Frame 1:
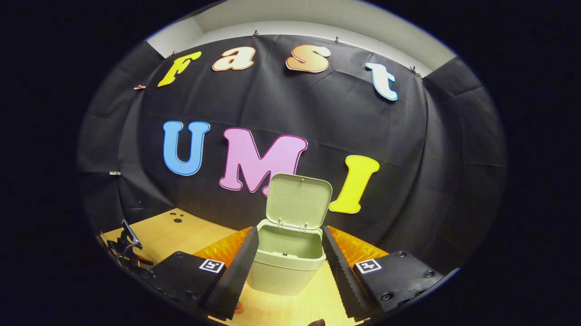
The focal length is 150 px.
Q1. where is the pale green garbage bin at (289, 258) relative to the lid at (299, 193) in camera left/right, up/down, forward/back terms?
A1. left: 0.030m, then down: 0.132m, then back: 0.181m

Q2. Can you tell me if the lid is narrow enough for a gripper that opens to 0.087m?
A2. no

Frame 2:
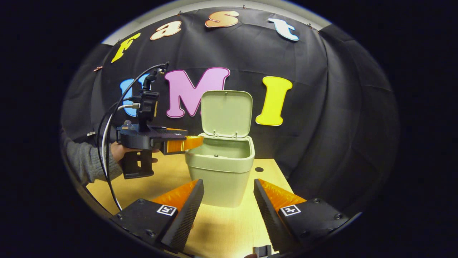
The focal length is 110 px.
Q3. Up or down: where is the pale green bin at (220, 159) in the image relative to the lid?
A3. down

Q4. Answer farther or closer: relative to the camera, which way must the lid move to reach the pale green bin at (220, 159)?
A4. closer

